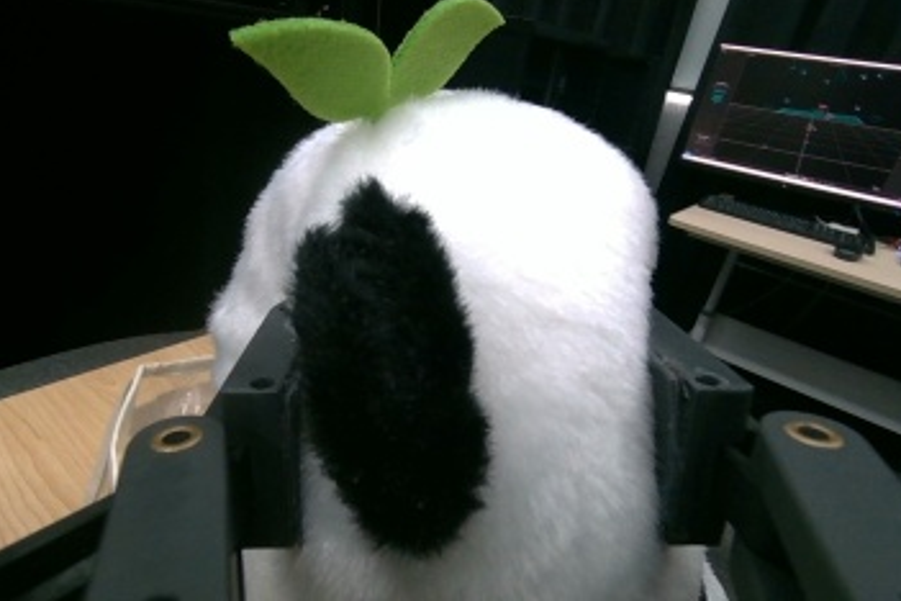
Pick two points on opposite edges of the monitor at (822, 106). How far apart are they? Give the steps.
Real size ≈ 34.9 cm
Endpoints: (812, 191), (828, 56)
Apparent size = sqrt((828 - 812)^2 + (191 - 56)^2) = 136 px
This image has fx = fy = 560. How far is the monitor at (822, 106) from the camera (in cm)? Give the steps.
Depth = focal length * real size / apparent size = 560 * 34.9 / 136 = 143.7 cm
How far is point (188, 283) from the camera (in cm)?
162.4
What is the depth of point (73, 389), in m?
0.63
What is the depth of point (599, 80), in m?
1.88
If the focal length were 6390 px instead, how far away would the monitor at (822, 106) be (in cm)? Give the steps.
Depth = focal length * real size / apparent size = 6390 * 34.9 / 136 = 1639.8 cm
